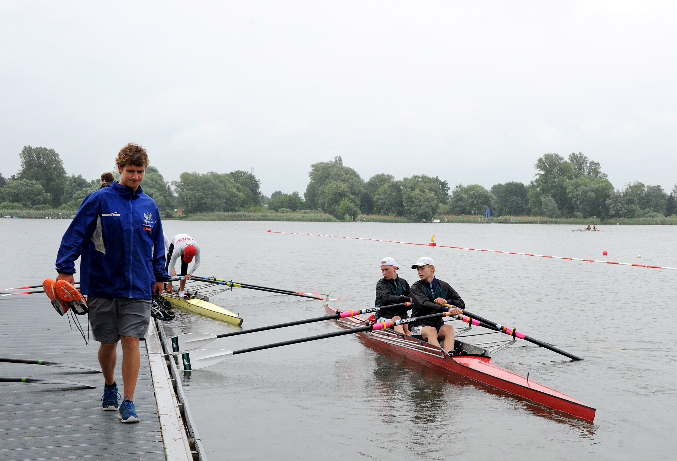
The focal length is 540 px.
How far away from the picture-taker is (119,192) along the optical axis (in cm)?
386

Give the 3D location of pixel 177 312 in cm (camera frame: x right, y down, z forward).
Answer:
(-358, 182, 1205)

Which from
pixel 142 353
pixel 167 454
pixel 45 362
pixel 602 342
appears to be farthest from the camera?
pixel 602 342

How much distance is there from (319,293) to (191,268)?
189 inches

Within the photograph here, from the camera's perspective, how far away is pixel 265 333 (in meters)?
10.8

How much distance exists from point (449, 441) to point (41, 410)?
12.2 ft

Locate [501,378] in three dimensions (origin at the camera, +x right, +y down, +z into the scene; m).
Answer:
(2.03, 1.85, 6.76)

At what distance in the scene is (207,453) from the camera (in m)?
5.07

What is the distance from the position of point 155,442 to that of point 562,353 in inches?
246

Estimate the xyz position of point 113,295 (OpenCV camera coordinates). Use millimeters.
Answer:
(-1569, 453, 3771)

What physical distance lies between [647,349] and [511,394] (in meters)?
4.37

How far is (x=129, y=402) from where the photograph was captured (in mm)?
4051

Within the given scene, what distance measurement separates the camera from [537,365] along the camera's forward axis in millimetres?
8391

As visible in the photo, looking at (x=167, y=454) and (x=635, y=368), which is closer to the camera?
(x=167, y=454)

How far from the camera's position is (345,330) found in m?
7.84

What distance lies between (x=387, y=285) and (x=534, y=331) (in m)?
4.24

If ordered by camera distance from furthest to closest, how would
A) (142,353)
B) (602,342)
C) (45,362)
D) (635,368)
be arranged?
1. (602,342)
2. (635,368)
3. (142,353)
4. (45,362)

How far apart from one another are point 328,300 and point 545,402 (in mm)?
6016

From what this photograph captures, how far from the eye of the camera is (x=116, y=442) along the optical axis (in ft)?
12.3

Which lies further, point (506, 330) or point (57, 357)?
point (506, 330)

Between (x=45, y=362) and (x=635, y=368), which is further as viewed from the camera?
(x=635, y=368)

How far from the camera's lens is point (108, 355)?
3.97m

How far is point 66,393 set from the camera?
476 centimetres
